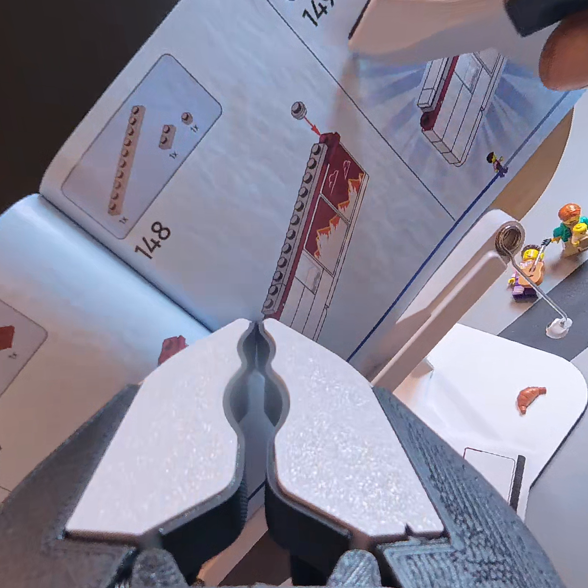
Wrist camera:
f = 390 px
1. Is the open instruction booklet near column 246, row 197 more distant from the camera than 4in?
yes
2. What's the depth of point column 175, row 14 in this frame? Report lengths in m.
0.116m
